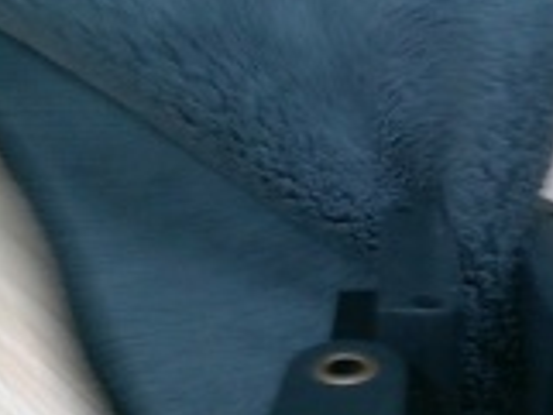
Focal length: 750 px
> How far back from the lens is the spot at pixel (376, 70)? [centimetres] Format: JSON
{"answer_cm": 12.1}
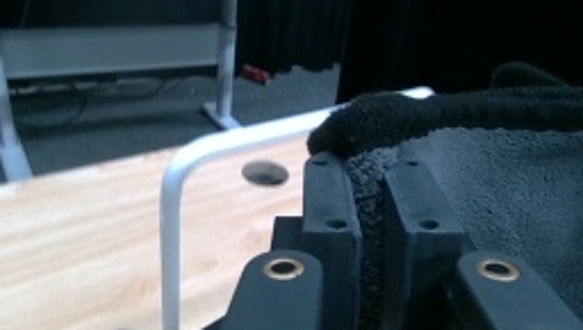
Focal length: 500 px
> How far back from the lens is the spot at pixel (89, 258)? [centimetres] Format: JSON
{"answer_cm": 39.0}
